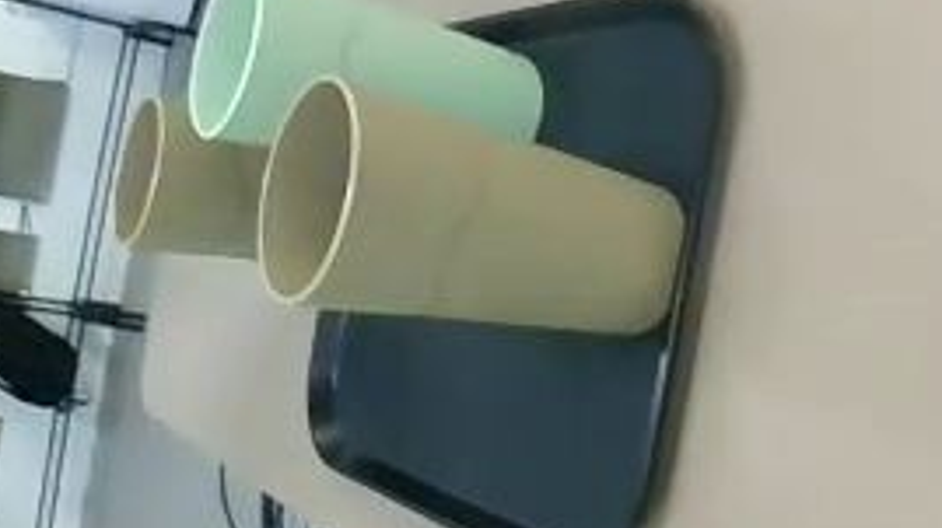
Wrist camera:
The length of the tan cup at pixel (397,211) is about 0.168 m.
Edge to edge, the tan cup at pixel (397,211) spans 0.068 m.
Between the tan cup at pixel (397,211) and the mint cup at pixel (278,29), the object deeper in the scene is the mint cup.
